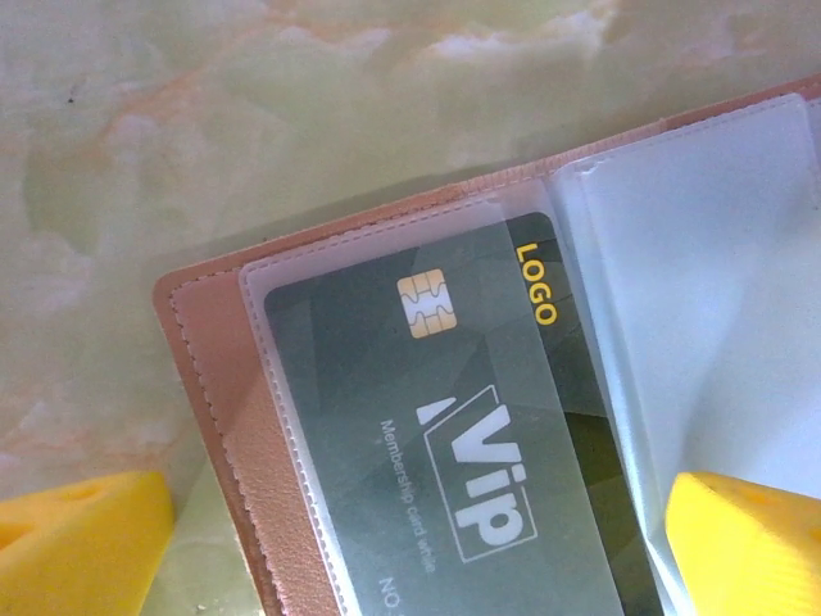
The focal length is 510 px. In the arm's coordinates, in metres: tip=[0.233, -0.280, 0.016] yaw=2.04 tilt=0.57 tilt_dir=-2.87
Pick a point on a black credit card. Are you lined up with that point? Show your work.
Black credit card: pixel (436, 424)
Where the gripper would land: (416, 465)
Offset right in the image ~ 0.003 m
Offset up in the image ~ 0.008 m
Image right, in the arm's axes = (cos(yaw), sin(yaw)) = (cos(2.04), sin(2.04)) = (-0.452, 0.892)
Image up, in the arm's axes = (-sin(yaw), cos(yaw)) = (-0.892, -0.452)
Move = offset right * image right + offset up * image up = 0.003 * (-0.452, 0.892) + 0.008 * (-0.892, -0.452) = (-0.008, -0.001) m
New position = tip + move = (0.233, -0.280) + (-0.008, -0.001) = (0.225, -0.281) m
Length of the move = sqrt((-0.008)**2 + (-0.001)**2) = 0.008 m
Lined up (within 0.02 m)? 0.008 < 0.02, so yes
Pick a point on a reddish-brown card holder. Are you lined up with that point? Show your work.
Reddish-brown card holder: pixel (217, 385)
Where the gripper would land: (416, 465)
Offset right in the image ~ -0.036 m
Offset up in the image ~ 0.015 m
Image right, in the arm's axes = (cos(yaw), sin(yaw)) = (cos(2.04), sin(2.04)) = (-0.452, 0.892)
Image up, in the arm's axes = (-sin(yaw), cos(yaw)) = (-0.892, -0.452)
Move = offset right * image right + offset up * image up = -0.036 * (-0.452, 0.892) + 0.015 * (-0.892, -0.452) = (0.003, -0.039) m
New position = tip + move = (0.233, -0.280) + (0.003, -0.039) = (0.236, -0.319) m
Length of the move = sqrt(0.003**2 + (-0.039)**2) = 0.039 m
Lined up (within 0.02 m)? 0.039 >= 0.02, so no
